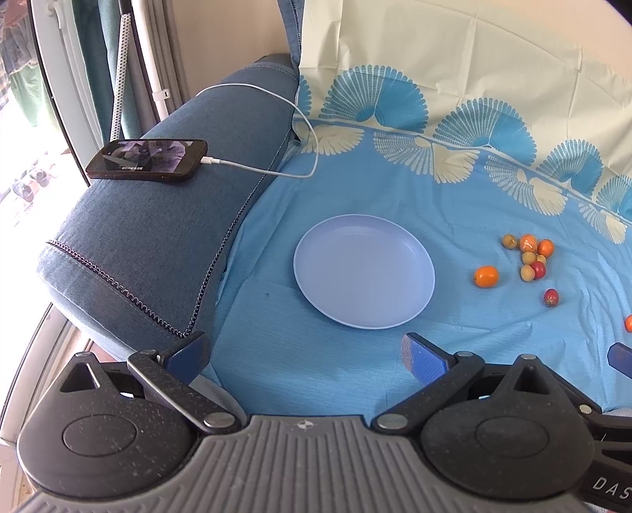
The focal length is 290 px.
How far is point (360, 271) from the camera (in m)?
0.399
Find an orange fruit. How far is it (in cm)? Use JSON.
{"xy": [486, 276], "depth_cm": 37.5}
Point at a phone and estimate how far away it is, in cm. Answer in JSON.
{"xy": [126, 159], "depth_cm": 29.3}
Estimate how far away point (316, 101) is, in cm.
58.8
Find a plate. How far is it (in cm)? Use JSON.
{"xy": [365, 271], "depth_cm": 39.8}
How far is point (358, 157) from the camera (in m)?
0.585
